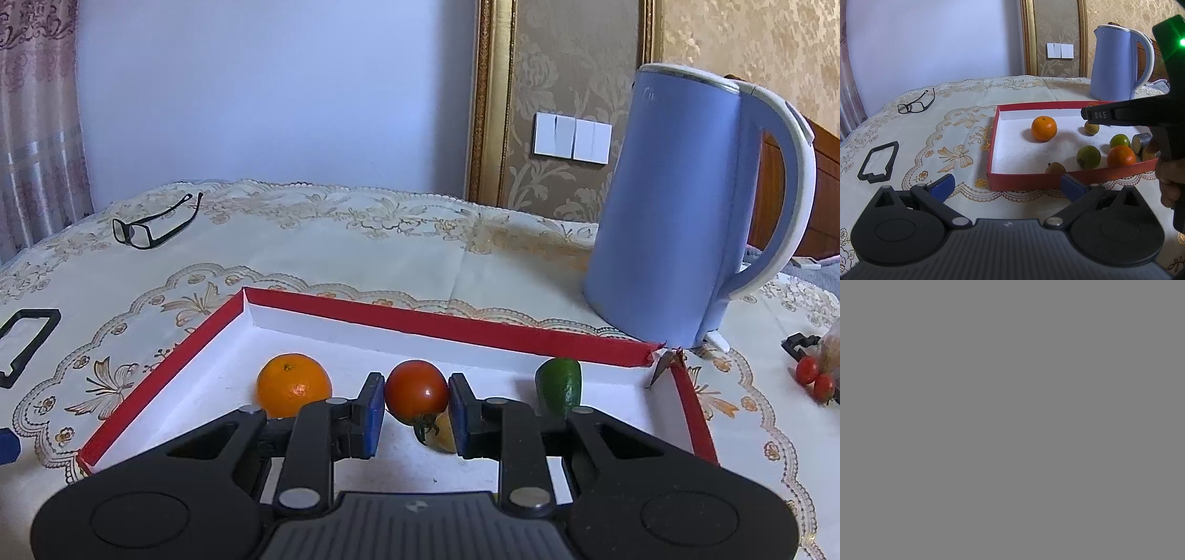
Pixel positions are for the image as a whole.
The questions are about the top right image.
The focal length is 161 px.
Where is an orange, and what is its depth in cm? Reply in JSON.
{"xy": [1044, 128], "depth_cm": 25.4}
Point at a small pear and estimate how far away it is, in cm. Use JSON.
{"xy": [1054, 168], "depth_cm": 18.6}
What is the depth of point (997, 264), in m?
0.039
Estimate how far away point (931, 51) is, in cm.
80.5
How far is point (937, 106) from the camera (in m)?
0.454
